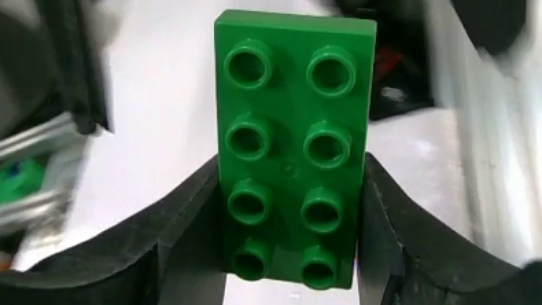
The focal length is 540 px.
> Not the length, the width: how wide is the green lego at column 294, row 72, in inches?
1.2 in
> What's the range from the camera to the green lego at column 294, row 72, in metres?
0.107 m
